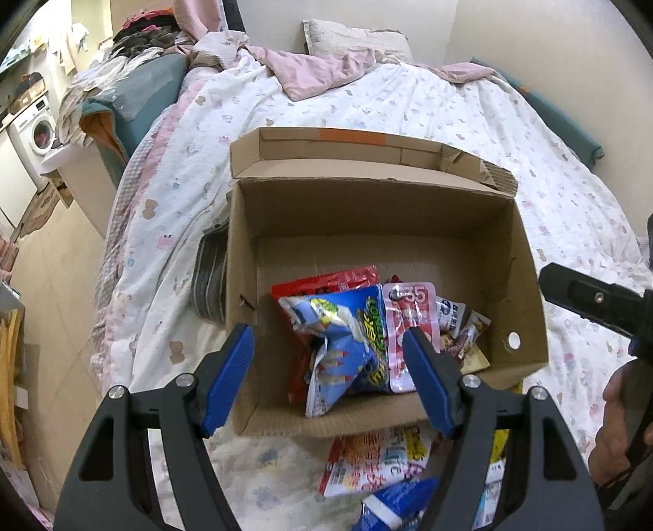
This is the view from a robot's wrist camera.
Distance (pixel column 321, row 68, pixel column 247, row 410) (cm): 86.2
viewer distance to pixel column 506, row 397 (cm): 6.3
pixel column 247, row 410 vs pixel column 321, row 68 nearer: pixel column 247, row 410
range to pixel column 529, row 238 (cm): 35.4
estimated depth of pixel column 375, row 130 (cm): 48.2
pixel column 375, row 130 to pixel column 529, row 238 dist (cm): 37.6
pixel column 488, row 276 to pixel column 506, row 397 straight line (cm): 25.3
